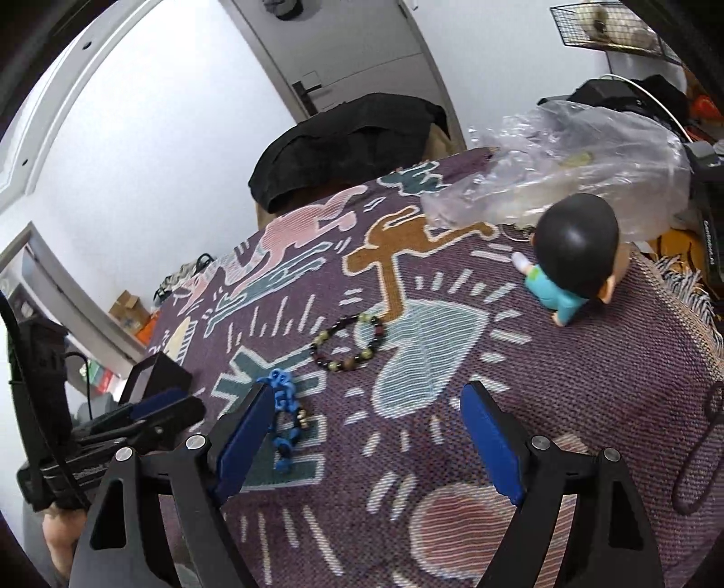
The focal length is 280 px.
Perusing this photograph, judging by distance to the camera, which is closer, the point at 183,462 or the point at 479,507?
the point at 183,462

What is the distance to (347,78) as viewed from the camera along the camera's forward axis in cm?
114.1

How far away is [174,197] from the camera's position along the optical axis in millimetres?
1459

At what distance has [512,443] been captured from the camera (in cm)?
7.1

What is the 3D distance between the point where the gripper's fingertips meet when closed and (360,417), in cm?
7.1

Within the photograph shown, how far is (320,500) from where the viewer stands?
0.504 feet

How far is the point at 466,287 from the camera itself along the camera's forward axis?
22.6cm

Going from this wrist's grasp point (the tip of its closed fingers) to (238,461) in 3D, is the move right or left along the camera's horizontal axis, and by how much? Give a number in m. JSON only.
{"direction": "left", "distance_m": 0.043}

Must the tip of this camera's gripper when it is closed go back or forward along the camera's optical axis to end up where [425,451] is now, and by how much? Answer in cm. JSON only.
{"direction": "forward", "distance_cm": 2.3}

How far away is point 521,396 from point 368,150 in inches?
22.14

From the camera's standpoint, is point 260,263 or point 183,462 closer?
point 183,462

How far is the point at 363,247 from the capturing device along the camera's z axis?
1.108 feet

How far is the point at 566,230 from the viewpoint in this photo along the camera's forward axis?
4.74 inches

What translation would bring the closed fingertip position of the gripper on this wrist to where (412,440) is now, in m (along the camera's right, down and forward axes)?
(0.028, 0.045, 0.032)

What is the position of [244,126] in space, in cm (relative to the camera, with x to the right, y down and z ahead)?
(-71.9, -108.9, 125.9)

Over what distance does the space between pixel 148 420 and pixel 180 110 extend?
6.211 ft

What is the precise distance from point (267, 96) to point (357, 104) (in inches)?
42.89

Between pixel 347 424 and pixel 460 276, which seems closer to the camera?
pixel 347 424

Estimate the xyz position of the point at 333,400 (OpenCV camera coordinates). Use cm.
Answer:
(-2.6, 7.0, 20.8)

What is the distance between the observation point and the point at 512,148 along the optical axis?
0.231 metres

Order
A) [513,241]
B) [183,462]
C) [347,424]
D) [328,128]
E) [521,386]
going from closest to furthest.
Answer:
[183,462], [521,386], [347,424], [513,241], [328,128]

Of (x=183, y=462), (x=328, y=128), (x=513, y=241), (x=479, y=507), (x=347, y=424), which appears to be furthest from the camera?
(x=328, y=128)

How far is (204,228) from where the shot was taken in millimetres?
1661

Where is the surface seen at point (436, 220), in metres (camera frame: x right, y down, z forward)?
(0.073, -0.094, 0.271)

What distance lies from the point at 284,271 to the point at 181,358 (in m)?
0.221

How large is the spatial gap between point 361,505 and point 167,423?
0.131 meters

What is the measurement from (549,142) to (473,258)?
16.2 cm
